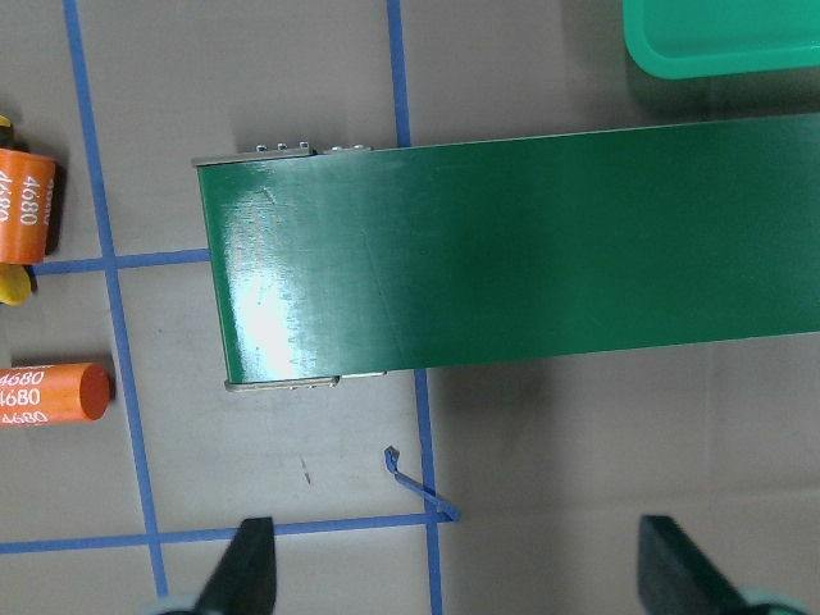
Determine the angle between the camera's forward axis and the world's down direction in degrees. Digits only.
9

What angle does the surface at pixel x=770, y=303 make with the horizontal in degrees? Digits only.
2

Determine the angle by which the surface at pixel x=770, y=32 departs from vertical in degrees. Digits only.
89

